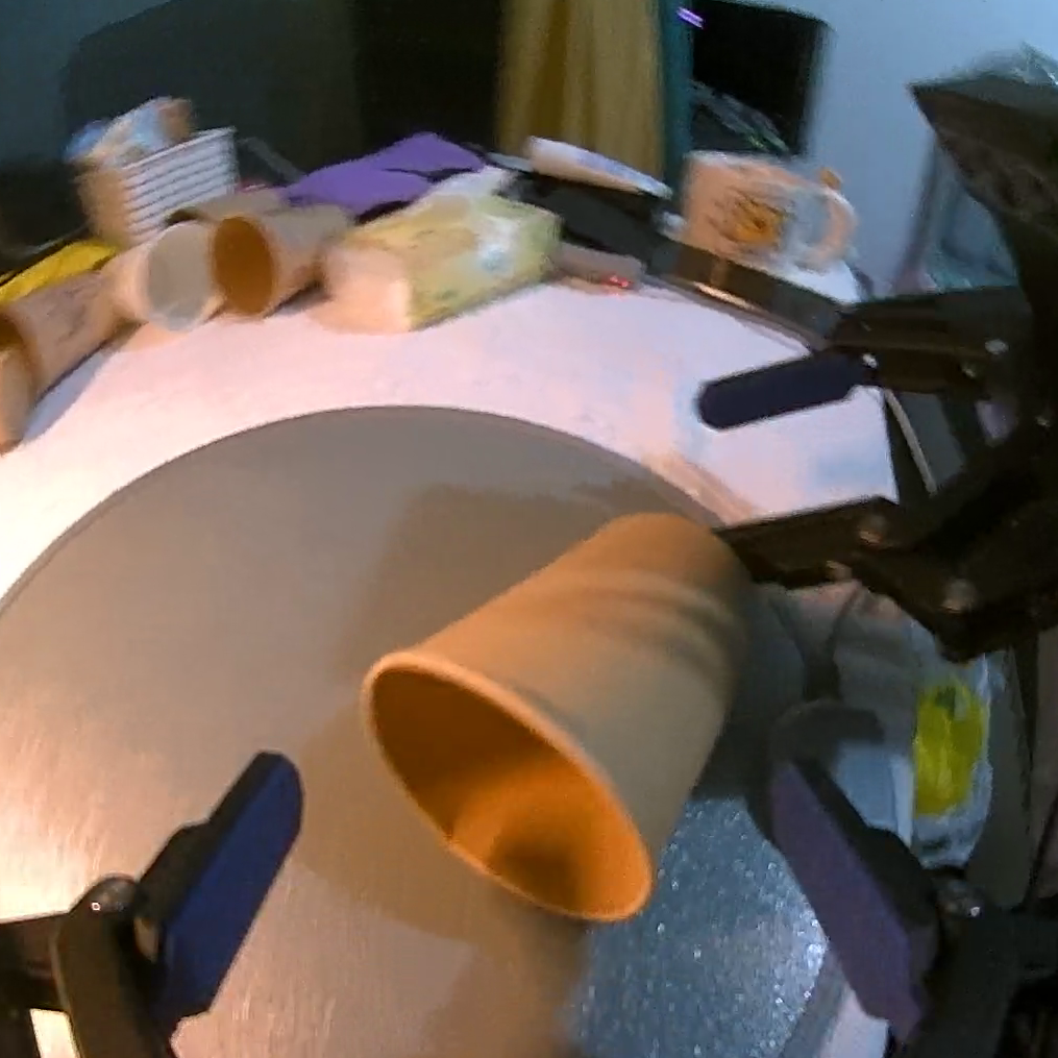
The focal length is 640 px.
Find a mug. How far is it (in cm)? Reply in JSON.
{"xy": [752, 213], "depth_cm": 38.8}
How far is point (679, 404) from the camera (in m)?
0.297
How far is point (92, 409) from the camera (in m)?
0.289
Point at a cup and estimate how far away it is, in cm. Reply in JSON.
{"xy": [548, 730], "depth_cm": 9.7}
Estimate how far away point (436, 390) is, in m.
0.294
